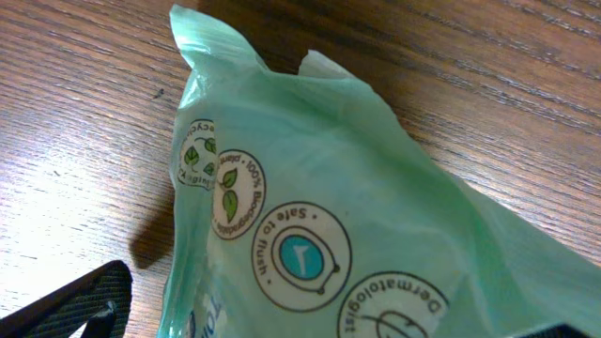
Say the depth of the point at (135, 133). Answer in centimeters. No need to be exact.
8 cm

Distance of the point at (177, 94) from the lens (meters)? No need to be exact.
0.08 m

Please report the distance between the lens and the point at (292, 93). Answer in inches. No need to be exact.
3 in

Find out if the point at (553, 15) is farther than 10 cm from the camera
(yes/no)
no

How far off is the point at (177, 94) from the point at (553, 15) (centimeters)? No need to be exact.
9 cm

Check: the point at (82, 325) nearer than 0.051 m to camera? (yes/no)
no

